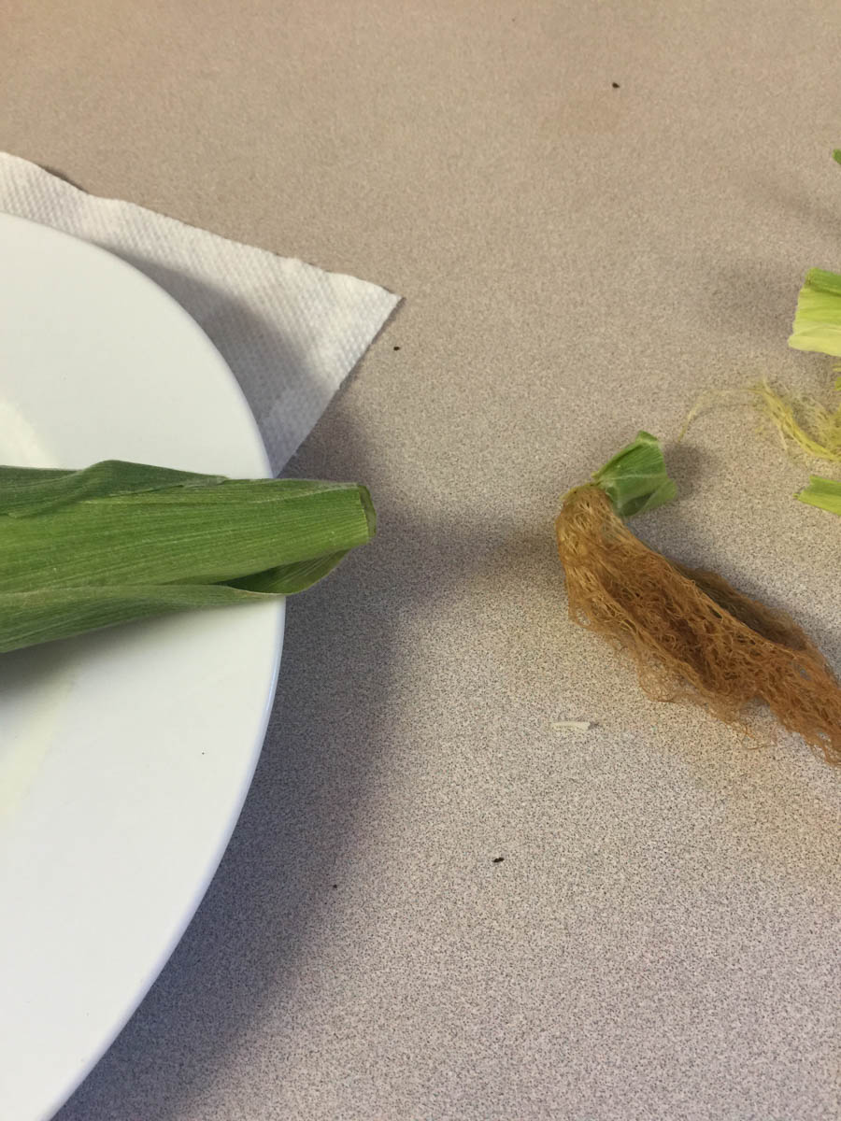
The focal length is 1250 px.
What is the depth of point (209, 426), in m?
0.321
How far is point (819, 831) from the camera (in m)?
0.319
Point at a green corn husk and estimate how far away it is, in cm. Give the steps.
Location: (637, 477)
Edges: (621, 517), (651, 436)
Size in pixels = sqrt((651 - 621)^2 + (517 - 436)^2) = 86 px
True size ≈ 2.4 cm
Distance = focal length * true size / size in pixels = 1250 * 2.4 / 86 = 34.9 cm
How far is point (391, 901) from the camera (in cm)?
31.2
